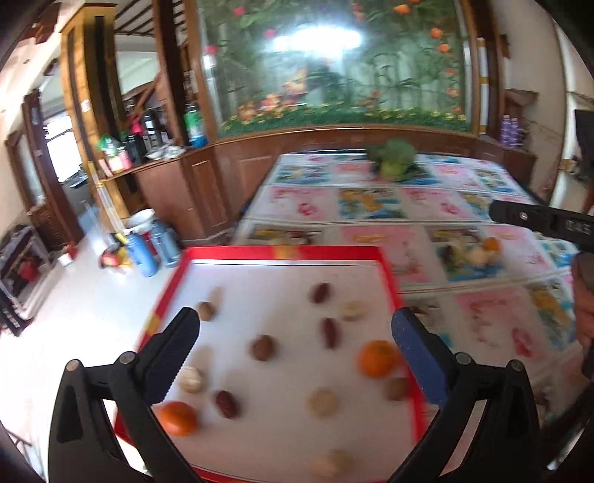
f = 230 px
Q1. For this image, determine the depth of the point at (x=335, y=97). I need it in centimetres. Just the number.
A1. 113.0

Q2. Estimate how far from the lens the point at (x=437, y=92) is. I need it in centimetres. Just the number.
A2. 100.3

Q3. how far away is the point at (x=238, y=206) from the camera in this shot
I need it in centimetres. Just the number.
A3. 156.2

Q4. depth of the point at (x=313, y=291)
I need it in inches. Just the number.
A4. 10.1

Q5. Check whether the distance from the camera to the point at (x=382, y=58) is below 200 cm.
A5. yes

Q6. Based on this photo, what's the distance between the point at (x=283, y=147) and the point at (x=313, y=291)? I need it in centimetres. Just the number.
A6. 118.6

